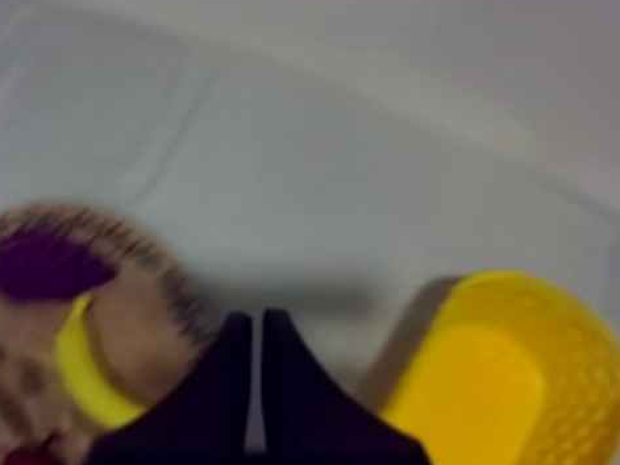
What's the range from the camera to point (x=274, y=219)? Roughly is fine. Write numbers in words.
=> Seventeen inches.
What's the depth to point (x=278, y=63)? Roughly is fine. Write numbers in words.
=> Twenty inches.
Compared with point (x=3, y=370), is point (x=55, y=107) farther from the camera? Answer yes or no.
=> Yes.
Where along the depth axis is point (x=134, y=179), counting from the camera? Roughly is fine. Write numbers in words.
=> Seventeen inches.
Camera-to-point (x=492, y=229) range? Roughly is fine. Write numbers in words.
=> Eighteen inches.
